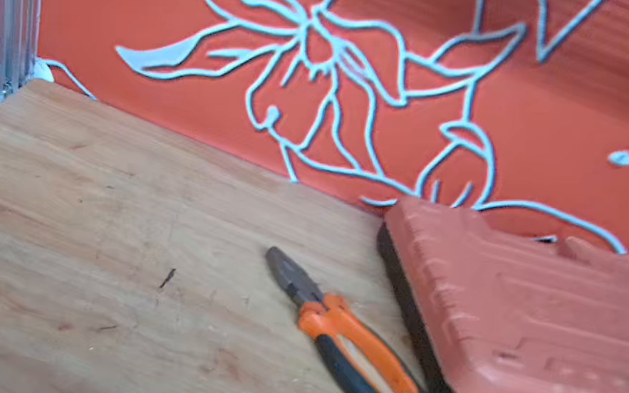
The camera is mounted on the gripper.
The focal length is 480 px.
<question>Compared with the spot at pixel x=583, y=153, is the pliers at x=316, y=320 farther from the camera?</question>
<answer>No.</answer>
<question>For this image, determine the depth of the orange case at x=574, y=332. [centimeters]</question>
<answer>Depth: 42.5 cm.</answer>
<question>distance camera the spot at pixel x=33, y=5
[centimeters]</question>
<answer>About 46.2 cm.</answer>
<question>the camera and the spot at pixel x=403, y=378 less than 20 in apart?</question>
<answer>Yes.</answer>
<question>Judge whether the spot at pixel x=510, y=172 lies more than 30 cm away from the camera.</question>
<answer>Yes.</answer>
